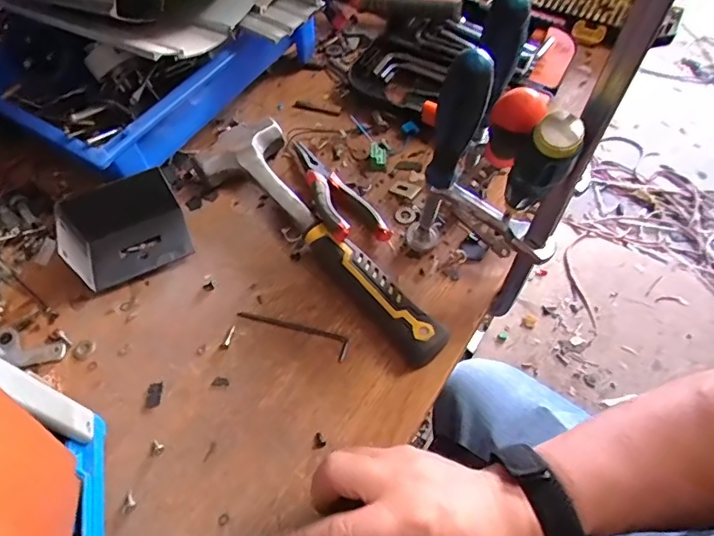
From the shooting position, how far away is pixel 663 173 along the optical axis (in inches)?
51.51

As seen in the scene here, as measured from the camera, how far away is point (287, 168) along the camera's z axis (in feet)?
1.71

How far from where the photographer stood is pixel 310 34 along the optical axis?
1.856 ft

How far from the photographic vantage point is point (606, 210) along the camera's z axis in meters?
1.27

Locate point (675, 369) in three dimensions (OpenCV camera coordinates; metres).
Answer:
(0.653, 0.208, 1.020)

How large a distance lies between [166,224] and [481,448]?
15.71 inches

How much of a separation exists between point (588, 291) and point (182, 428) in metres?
0.99

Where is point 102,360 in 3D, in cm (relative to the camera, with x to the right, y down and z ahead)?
(-20.8, 7.6, 40.7)

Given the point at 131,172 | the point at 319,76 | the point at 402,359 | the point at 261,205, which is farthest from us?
the point at 319,76

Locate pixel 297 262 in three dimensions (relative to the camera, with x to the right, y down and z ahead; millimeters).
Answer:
(-54, -5, 451)

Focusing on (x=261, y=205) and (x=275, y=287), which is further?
(x=261, y=205)

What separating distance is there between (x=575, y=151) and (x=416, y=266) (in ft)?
0.69

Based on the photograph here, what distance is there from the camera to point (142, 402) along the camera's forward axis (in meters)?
0.39

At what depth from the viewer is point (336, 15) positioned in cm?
61.7

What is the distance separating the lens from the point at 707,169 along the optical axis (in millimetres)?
1306

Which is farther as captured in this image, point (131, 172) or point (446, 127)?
point (131, 172)

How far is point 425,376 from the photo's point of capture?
0.40m

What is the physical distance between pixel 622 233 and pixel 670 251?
0.11 meters

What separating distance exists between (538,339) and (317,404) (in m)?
0.82

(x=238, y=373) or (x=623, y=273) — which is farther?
(x=623, y=273)

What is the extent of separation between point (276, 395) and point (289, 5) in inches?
14.10

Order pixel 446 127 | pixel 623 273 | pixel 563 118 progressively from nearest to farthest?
1. pixel 563 118
2. pixel 446 127
3. pixel 623 273

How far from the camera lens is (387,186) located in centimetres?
49.8
